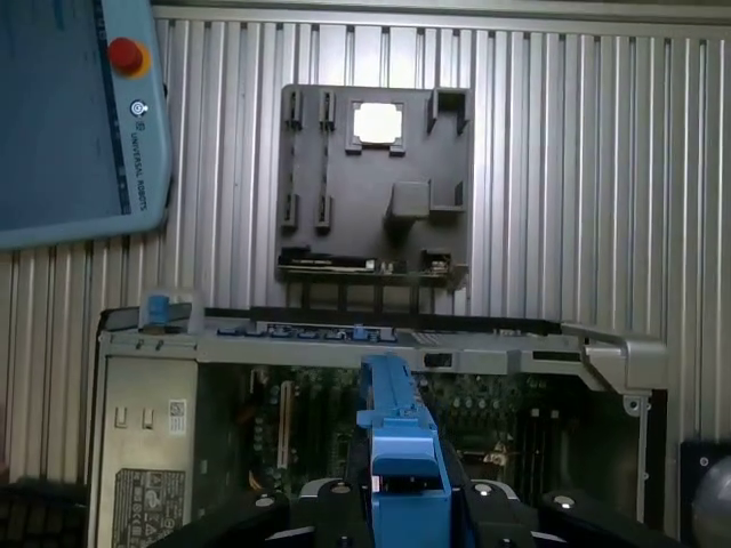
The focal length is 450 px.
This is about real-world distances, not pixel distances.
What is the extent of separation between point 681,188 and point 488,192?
21.7 centimetres

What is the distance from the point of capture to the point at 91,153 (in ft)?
1.511

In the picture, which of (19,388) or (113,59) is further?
(19,388)

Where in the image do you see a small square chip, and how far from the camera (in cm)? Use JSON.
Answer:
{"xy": [377, 121], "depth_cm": 47.1}

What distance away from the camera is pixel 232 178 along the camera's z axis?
0.488 metres

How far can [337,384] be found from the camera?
1.544 feet

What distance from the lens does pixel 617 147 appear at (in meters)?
0.497

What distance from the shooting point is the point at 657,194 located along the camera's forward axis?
0.495m

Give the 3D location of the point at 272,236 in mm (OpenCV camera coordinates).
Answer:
(-100, -46, 489)

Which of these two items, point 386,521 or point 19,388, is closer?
point 386,521

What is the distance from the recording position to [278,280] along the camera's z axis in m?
0.486

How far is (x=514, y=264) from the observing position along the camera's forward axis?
49.0 centimetres

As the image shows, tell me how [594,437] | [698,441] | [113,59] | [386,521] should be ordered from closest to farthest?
[386,521]
[594,437]
[113,59]
[698,441]

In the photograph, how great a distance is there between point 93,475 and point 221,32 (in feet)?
1.481

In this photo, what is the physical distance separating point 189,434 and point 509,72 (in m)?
0.482

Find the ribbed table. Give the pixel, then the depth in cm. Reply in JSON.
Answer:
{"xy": [594, 171], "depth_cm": 49.8}

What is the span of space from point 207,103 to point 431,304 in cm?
33.1

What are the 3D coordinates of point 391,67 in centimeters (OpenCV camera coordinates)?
(2.9, -23.4, 49.6)

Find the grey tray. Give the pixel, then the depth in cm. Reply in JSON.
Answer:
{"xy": [376, 188], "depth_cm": 48.1}

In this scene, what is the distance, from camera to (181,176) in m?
0.488

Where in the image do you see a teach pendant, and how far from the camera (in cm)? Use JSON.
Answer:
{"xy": [74, 114], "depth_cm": 46.1}
